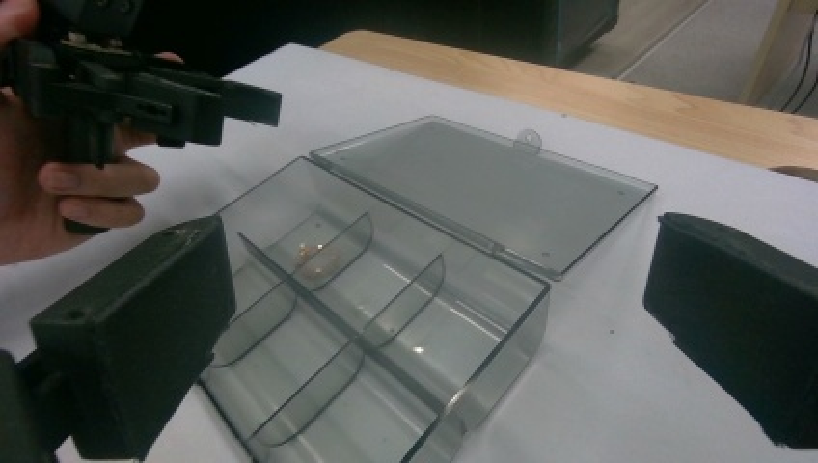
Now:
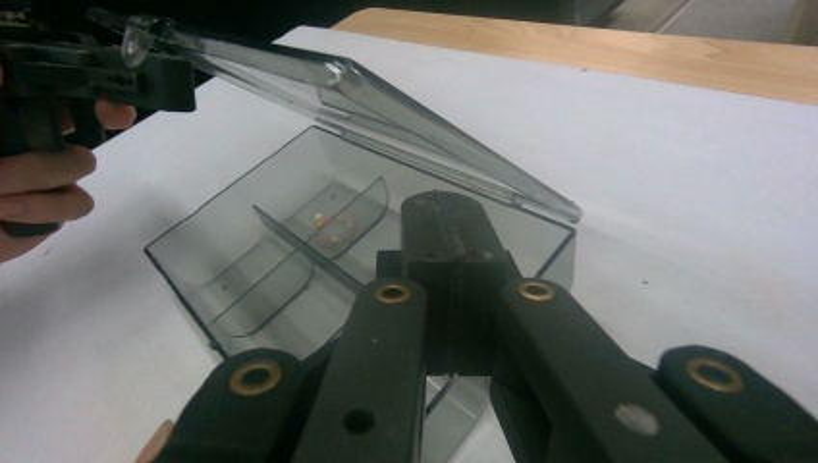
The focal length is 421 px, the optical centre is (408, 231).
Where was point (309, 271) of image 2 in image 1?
[292, 302]
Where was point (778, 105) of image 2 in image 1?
[736, 166]
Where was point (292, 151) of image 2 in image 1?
[280, 181]
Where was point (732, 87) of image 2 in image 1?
[697, 142]
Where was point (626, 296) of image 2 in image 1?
[594, 344]
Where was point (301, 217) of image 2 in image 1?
[286, 244]
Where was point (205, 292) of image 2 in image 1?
hidden
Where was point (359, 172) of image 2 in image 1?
[346, 205]
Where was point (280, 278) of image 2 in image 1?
[262, 307]
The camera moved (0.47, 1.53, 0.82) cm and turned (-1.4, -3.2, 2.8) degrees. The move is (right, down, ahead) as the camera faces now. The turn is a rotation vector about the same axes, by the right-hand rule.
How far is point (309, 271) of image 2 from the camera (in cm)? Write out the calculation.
In image 1: (292, 302)
Lens distortion: small
Corrected for the turn = (292, 302) rotated by (1.4, 3.2, -2.8) degrees = (321, 295)
Shift in y = 295 − 271 = 24 px
Pixels from centre = 295 − 231 = 64 px
Depth = (focal length × move down − pixels from centre × move ahead) / shift = (421 × 1.53 − 64 × 0.82) / 24 = (644.13 − 52.48) / 24 = 591.65 / 24 = 24.7 cm
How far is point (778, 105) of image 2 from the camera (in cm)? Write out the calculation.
In image 1: (736, 166)
Lens distortion: small
Corrected for the turn = (736, 166) rotated by (1.4, 3.2, -2.8) degrees = (773, 135)
Shift in y = 135 − 105 = 30 px
Pixels from centre = 135 − 231 = -96 px
Depth = (focal length × move down − pixels from centre × move ahead) / shift = (421 × 1.53 − (-96) × 0.82) / 30 = (644.13 − (-78.72)) / 30 = 722.85 / 30 = 24.1 cm
